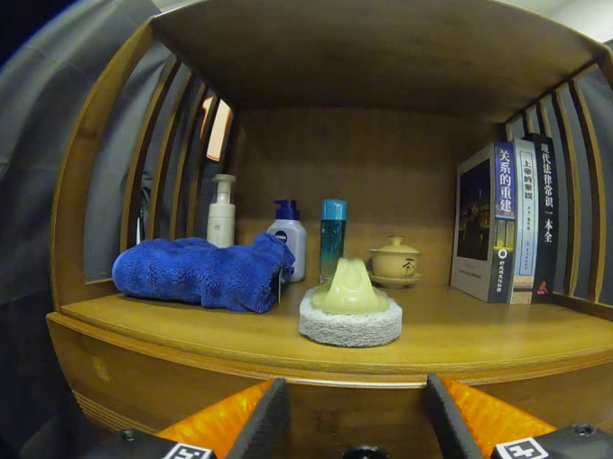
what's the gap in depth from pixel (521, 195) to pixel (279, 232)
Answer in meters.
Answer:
About 0.161m.
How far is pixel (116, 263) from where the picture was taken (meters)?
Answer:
About 0.259m.
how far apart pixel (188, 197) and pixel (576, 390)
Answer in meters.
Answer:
About 0.542m.
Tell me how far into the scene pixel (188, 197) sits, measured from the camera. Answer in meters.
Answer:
About 0.452m.
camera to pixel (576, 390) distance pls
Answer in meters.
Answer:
About 0.106m.
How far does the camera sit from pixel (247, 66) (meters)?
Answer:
About 0.401m.
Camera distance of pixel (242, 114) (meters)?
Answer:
About 0.581m.
